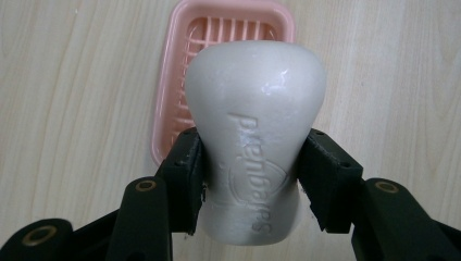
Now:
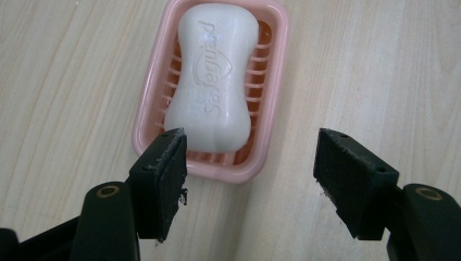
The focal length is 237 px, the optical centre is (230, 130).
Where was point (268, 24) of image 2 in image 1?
[272, 25]
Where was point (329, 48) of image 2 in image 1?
[333, 44]
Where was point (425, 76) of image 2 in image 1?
[427, 67]
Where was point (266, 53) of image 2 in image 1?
hidden
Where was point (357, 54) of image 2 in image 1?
[360, 49]
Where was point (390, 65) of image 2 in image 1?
[393, 58]
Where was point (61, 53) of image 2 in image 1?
[66, 64]
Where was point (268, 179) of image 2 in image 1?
hidden
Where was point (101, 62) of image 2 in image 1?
[108, 71]
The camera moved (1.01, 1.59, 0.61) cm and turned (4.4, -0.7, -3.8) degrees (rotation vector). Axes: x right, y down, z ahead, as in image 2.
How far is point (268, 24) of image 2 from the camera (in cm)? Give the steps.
Same point in image 1: (272, 25)
Lens distortion: small
Corrected for the turn = (272, 25) rotated by (-4.4, 0.7, 3.8) degrees = (280, 49)
Shift in y = 49 - 24 = 25 px
Pixels from centre = 49 - 130 = -81 px
Depth = (focal length × move down - pixels from centre × move ahead) / shift = (237 × 1.59 - (-81) × 0.61) / 25 = (376.83 - (-49.41)) / 25 = 426.24 / 25 = 17.0 cm
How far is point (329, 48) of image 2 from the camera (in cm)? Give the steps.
Same point in image 1: (333, 44)
Lens distortion: small
Corrected for the turn = (333, 44) rotated by (-4.4, 0.7, 3.8) degrees = (339, 71)
Shift in y = 71 - 48 = 23 px
Pixels from centre = 71 - 130 = -59 px
Depth = (focal length × move down - pixels from centre × move ahead) / shift = (237 × 1.59 - (-59) × 0.61) / 23 = (376.83 - (-35.99)) / 23 = 412.82 / 23 = 17.9 cm
